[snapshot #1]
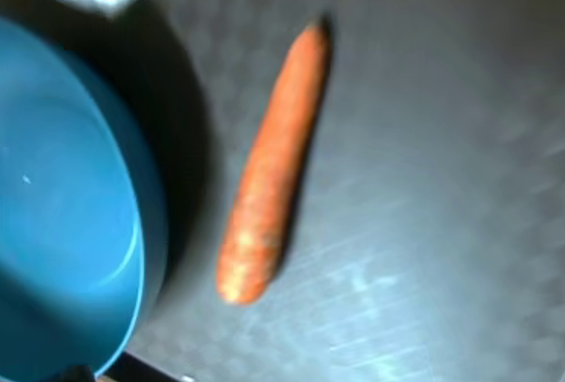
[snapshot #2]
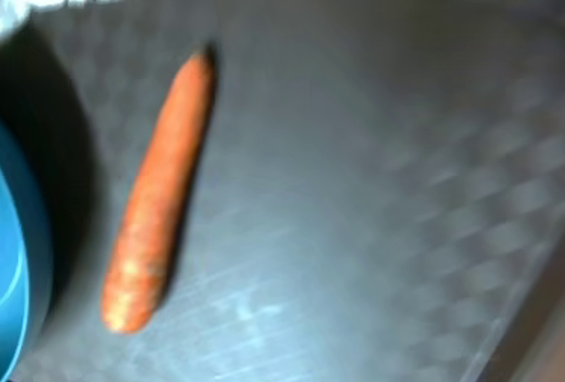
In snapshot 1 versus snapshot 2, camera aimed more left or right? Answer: Left
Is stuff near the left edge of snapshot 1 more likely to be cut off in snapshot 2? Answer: Yes
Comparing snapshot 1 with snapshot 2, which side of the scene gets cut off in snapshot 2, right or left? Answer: Left
